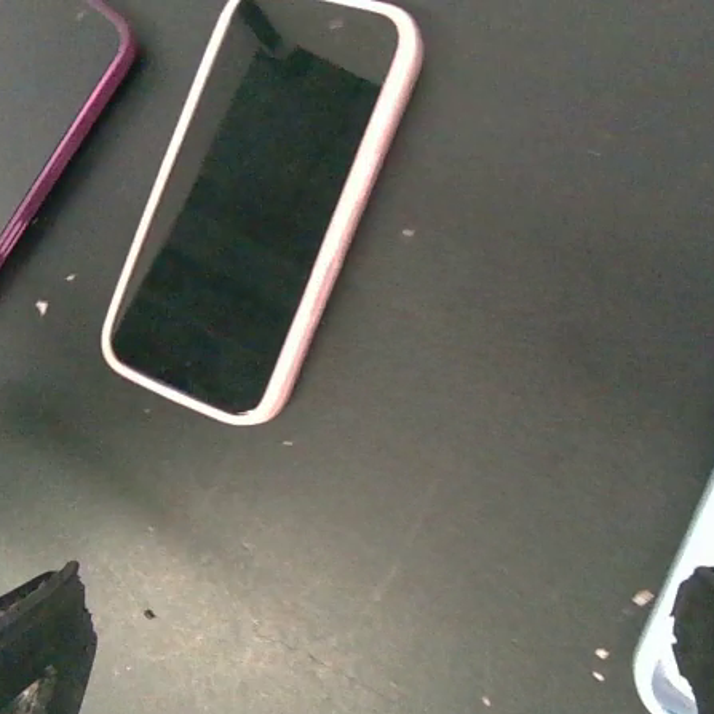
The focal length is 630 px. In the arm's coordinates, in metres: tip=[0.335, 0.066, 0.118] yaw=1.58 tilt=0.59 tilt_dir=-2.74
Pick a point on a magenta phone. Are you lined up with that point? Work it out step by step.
Magenta phone: at (45, 63)
Where the gripper would land: (464, 518)
Offset right in the image ≈ -0.164 m
Offset up in the image ≈ 0.178 m
Image right, in the arm's axes = (cos(yaw), sin(yaw)) = (cos(1.58), sin(1.58)) = (-0.009, 1.000)
Image up, in the arm's axes = (-sin(yaw), cos(yaw)) = (-1.000, -0.009)
Move = offset right * image right + offset up * image up = -0.164 * (-0.009, 1.000) + 0.178 * (-1.000, -0.009) = (-0.177, -0.166) m
Goal = tip + move = (0.335, 0.066) + (-0.177, -0.166) = (0.158, -0.100) m
Length of the move = sqrt((-0.177)^2 + (-0.166)^2) = 0.243 m
Lined up (within 0.02 m)? 0.243 >= 0.02, so no
